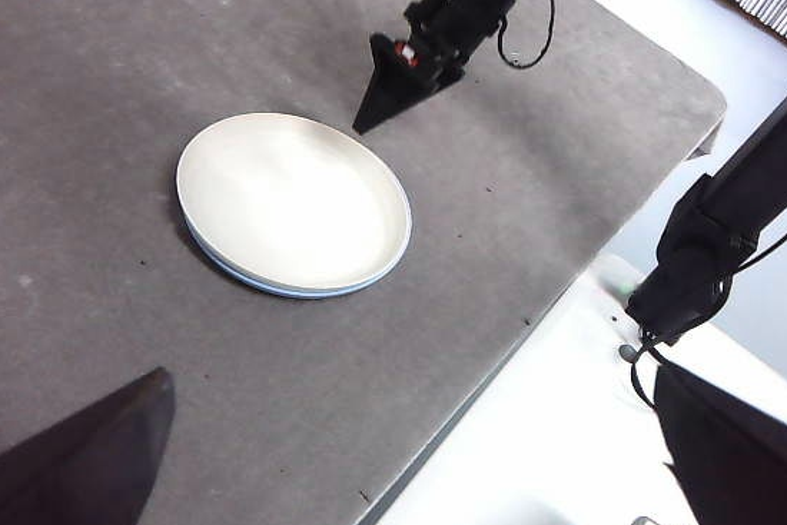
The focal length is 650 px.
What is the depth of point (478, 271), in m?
0.617
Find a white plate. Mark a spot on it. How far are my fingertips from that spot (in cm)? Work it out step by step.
Where the fingertips would meet: at (422, 382), depth ≈ 12.3 cm
White plate: at (289, 203), depth ≈ 58.4 cm
Ahead = object depth - fingertip depth = 58.4 - 12.3 = 46.1 cm
Right of the fingertips ≈ -11.6 cm
Down from the fingertips ≈ -5.0 cm
Distance = √(ahead² + right² + down²) = √(46.1² + (-11.6)² + (-5.0)²) = 47.8 cm
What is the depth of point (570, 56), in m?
0.922
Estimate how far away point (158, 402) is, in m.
0.116
